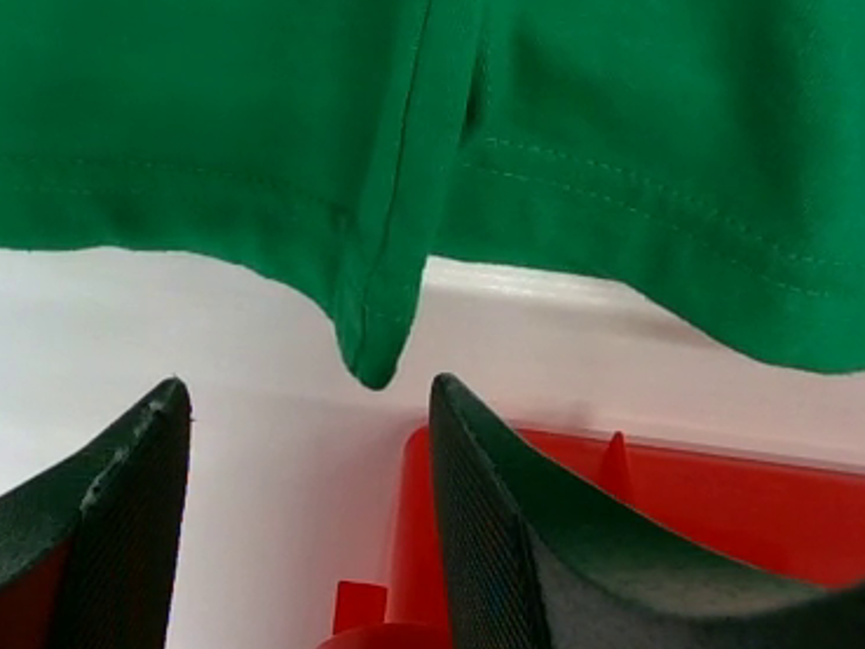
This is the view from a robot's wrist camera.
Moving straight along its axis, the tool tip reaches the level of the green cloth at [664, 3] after 4.5 cm.
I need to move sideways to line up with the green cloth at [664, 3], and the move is 5.8 cm right.
